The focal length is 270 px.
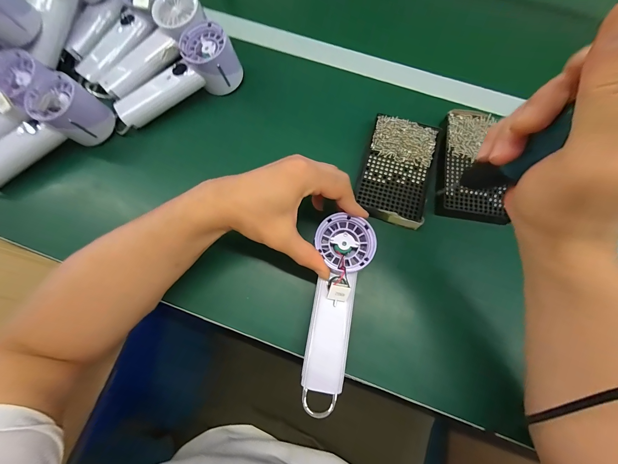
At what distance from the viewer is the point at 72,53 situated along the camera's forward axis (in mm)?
381

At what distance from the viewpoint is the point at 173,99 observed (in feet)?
1.206

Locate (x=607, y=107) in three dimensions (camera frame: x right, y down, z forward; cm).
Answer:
(12.8, -5.3, 11.5)

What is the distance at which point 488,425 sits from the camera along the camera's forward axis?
10.95 inches

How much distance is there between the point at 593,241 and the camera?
0.153 m

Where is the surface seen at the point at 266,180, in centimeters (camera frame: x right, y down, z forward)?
(-3.9, -4.7, 24.5)

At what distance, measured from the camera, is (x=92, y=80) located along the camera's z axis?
0.368 meters

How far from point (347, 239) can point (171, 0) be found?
38.9cm

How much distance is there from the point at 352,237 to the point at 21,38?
0.496 meters

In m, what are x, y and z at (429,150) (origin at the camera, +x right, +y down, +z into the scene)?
(0.156, -0.105, 0.347)

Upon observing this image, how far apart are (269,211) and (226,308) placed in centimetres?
21.7

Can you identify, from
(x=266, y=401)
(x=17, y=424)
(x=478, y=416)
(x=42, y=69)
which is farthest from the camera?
(x=266, y=401)

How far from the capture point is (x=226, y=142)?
43.9cm

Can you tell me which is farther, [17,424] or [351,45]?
[351,45]

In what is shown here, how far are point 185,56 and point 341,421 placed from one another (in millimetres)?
630

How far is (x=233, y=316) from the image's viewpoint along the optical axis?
0.397 m

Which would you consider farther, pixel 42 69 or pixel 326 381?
pixel 42 69

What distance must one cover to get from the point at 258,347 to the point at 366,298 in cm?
32.7

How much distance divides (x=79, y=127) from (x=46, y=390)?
0.933ft

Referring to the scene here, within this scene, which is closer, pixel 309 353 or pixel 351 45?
pixel 309 353

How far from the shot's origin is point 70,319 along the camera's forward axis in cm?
24.2

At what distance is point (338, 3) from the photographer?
2.313ft

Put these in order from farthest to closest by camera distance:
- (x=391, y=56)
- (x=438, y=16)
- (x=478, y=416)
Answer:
(x=391, y=56) > (x=438, y=16) > (x=478, y=416)
